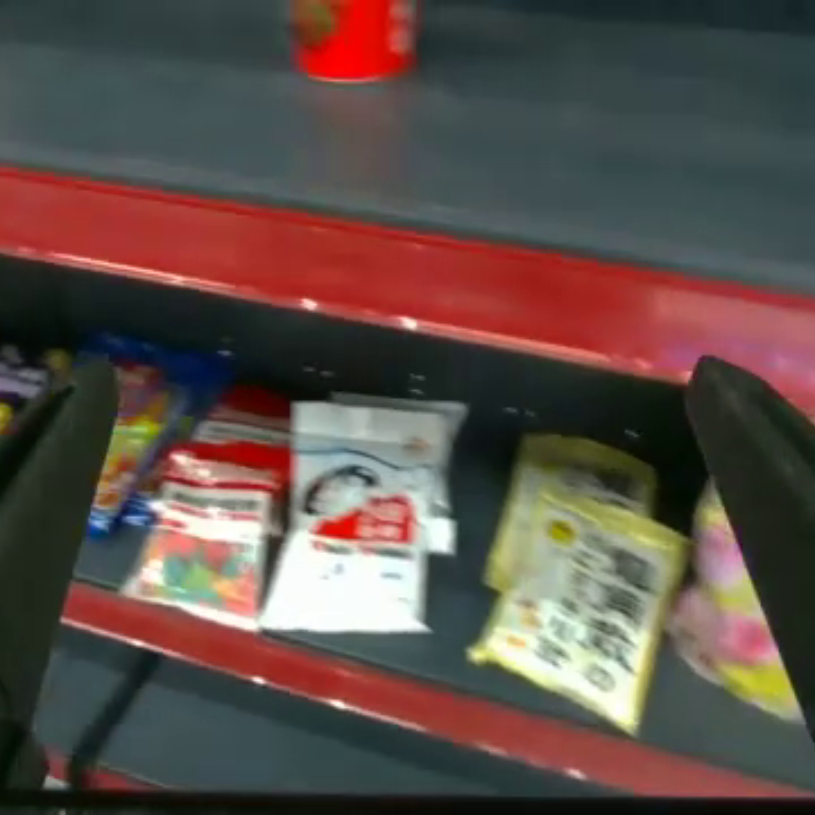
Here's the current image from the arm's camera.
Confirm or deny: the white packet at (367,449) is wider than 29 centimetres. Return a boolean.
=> false
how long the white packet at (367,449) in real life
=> 21.2 centimetres
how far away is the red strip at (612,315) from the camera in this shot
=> 28.4 centimetres
